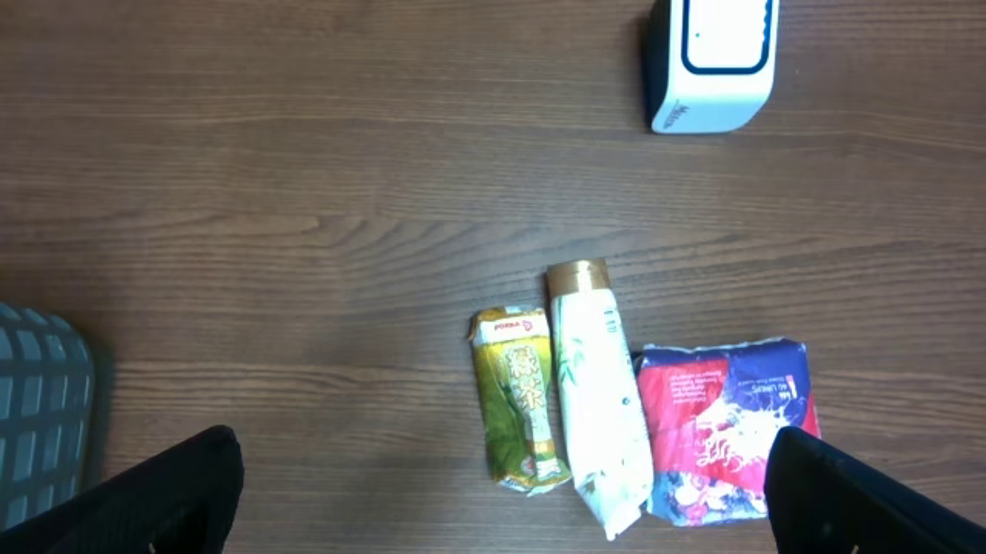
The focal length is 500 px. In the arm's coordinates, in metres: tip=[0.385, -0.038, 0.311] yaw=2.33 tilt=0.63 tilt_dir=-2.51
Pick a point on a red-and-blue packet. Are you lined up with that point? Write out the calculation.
Red-and-blue packet: at (724, 393)
Spot straight below the gripper: (458, 385)
Offset right in the picture ~ 0.192 m
Offset up in the picture ~ -0.003 m
Picture right, in the arm's axes = (cos(yaw), sin(yaw)) = (cos(2.33), sin(2.33)) = (-0.688, 0.725)
Picture up, in the arm's axes = (-sin(yaw), cos(yaw)) = (-0.725, -0.688)
Move = offset right * picture right + offset up * picture up = 0.192 * (-0.688, 0.725) + (-0.003) * (-0.725, -0.688) = (-0.130, 0.141) m
Goal = tip + move = (0.385, -0.038) + (-0.130, 0.141) = (0.255, 0.103) m
Distance to move = sqrt((-0.130)**2 + 0.141**2) = 0.192 m
Lined up (within 0.02 m)? 0.192 >= 0.02, so no
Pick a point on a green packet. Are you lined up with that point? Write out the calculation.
Green packet: at (512, 336)
Spot straight below the gripper: (458, 385)
Offset right in the picture ~ 0.039 m
Offset up in the picture ~ 0.038 m
Picture right, in the arm's axes = (cos(yaw), sin(yaw)) = (cos(2.33), sin(2.33)) = (-0.688, 0.725)
Picture up, in the arm's axes = (-sin(yaw), cos(yaw)) = (-0.725, -0.688)
Move = offset right * picture right + offset up * picture up = 0.039 * (-0.688, 0.725) + 0.038 * (-0.725, -0.688) = (-0.054, 0.002) m
Goal = tip + move = (0.385, -0.038) + (-0.054, 0.002) = (0.331, -0.036) m
Distance to move = sqrt((-0.054)**2 + 0.002**2) = 0.054 m
Lined up (within 0.02 m)? 0.054 >= 0.02, so no
